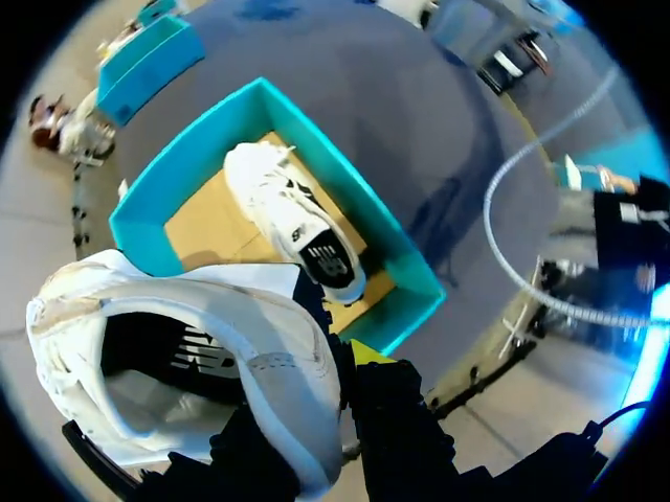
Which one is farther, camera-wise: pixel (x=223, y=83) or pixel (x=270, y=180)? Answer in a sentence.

The more distant is pixel (x=223, y=83).

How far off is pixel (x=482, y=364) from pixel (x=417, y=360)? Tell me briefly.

Roughly 140.1 cm.

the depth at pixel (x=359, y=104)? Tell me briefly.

36.7 cm or so.

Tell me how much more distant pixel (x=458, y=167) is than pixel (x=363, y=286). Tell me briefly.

Just about 13.7 cm.

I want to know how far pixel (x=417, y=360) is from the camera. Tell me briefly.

Close to 37.0 cm.

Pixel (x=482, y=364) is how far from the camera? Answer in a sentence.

The depth is 121.8 cm.

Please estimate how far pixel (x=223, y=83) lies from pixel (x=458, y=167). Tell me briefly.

Around 55.8 cm.

